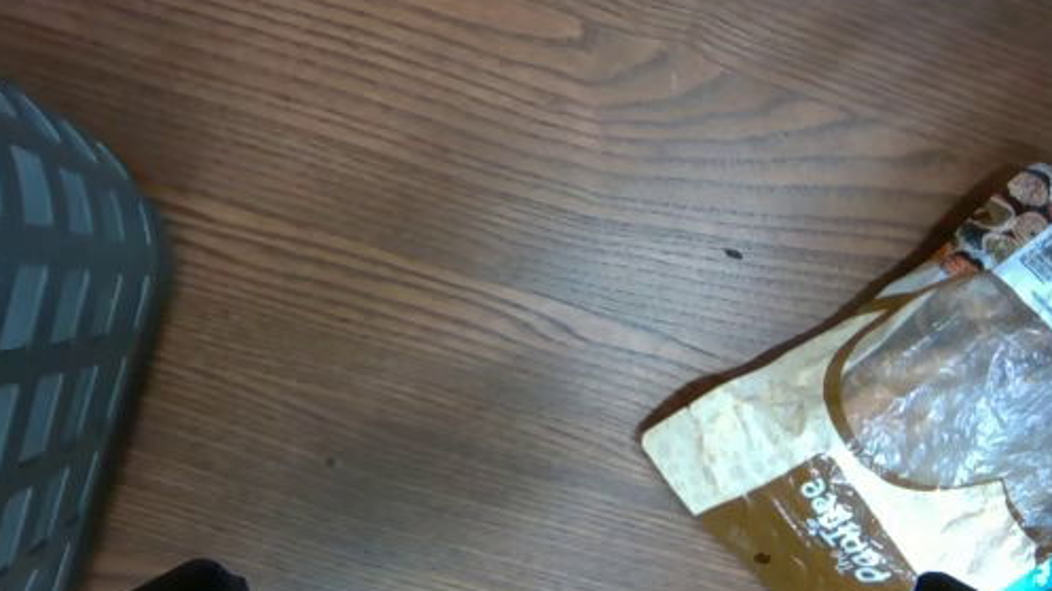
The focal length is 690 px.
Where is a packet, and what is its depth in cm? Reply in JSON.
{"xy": [936, 441], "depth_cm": 28.0}
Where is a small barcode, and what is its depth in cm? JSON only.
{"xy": [1044, 259], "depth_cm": 28.7}
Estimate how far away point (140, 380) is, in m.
0.30
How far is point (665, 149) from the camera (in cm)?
31.0
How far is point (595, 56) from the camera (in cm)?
30.4
